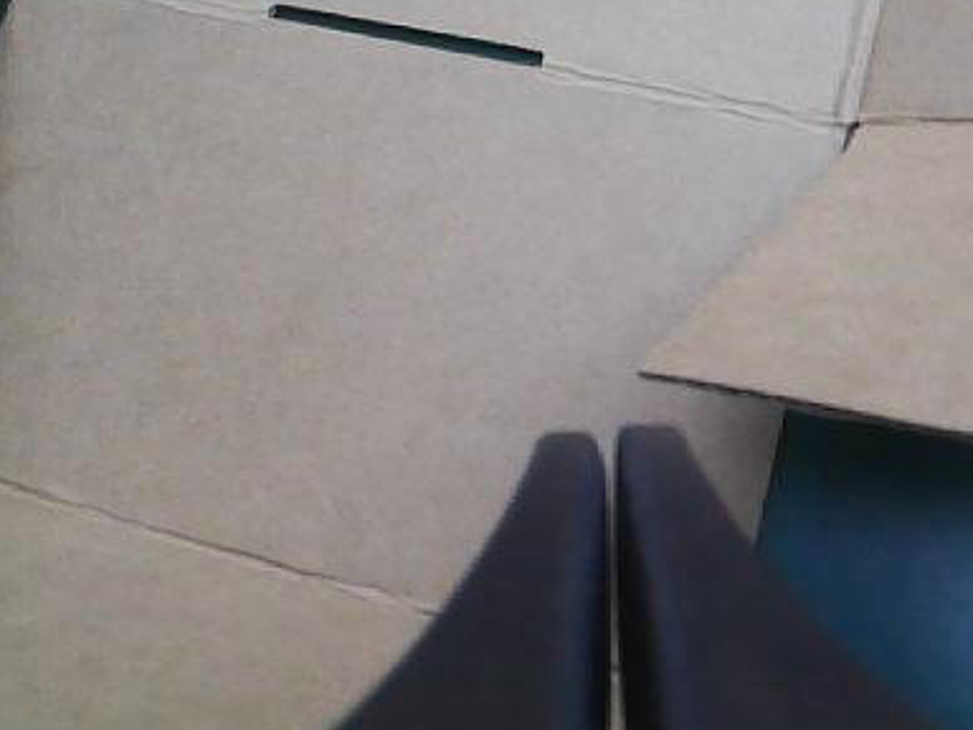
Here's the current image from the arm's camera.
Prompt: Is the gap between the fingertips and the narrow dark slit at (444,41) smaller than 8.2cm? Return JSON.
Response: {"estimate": false}

